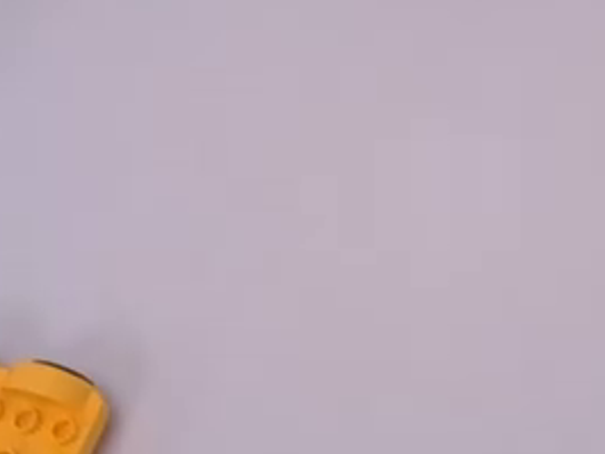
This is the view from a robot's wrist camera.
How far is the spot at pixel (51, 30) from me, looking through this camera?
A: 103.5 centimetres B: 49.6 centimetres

B

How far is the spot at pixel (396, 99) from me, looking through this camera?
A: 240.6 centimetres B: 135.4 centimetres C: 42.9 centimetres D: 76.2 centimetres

C

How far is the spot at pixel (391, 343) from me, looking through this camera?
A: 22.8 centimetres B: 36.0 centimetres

B

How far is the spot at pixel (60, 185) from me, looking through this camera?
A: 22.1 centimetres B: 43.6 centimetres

B

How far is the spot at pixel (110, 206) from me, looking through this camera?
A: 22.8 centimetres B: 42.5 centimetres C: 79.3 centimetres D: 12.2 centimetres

B

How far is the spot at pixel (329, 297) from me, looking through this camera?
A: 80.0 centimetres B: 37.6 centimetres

B

